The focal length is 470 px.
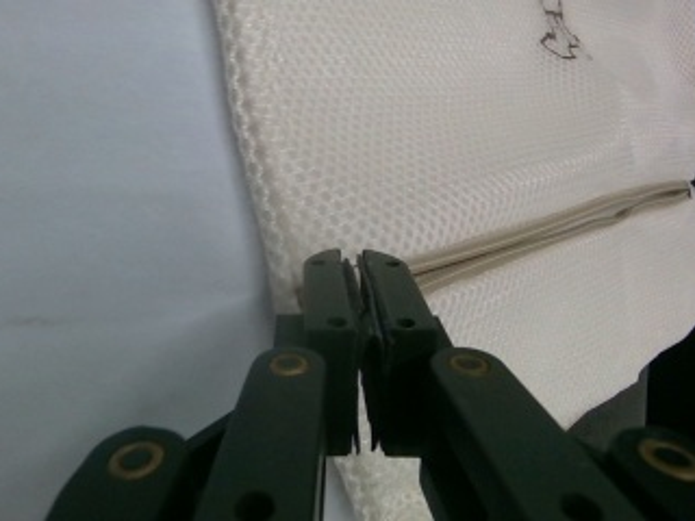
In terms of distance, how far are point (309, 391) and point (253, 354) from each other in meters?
0.069

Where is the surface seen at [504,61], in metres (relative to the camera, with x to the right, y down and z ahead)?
(0.070, -0.089, 0.217)

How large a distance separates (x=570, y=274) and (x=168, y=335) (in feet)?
0.628

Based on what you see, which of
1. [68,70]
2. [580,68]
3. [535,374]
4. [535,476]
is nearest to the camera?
[535,476]

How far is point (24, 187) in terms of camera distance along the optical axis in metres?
0.095

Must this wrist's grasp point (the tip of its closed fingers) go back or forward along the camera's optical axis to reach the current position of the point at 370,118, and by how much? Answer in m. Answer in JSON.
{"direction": "forward", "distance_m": 0.037}

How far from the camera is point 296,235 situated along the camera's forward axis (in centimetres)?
11.4

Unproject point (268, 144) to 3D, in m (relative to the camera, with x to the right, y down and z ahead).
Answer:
(-0.019, -0.027, 0.109)

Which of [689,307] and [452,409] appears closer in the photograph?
[452,409]

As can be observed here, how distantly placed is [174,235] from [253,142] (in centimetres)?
3.2

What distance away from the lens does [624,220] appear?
0.910 ft

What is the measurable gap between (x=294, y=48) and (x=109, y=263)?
3.20 inches

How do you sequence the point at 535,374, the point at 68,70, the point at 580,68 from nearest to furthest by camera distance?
the point at 68,70
the point at 535,374
the point at 580,68

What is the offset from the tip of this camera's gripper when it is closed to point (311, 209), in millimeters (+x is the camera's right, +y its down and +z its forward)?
(-9, -21, 6)

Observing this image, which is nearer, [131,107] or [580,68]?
[131,107]

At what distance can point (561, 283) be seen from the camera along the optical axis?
0.742 feet

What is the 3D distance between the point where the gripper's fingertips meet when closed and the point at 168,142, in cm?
5.9

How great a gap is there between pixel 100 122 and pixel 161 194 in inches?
0.85

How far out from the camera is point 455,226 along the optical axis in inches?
6.94

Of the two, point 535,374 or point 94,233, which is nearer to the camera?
point 94,233

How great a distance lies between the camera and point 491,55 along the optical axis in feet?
0.691

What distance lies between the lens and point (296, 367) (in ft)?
0.233

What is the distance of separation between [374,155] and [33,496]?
12.5 centimetres

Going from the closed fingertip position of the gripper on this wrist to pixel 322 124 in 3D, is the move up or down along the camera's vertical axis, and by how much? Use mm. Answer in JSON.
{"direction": "up", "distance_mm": 45}

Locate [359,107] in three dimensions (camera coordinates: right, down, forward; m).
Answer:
(0.003, -0.048, 0.147)

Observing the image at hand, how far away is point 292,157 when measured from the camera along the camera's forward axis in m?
0.116

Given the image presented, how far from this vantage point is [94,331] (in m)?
0.103
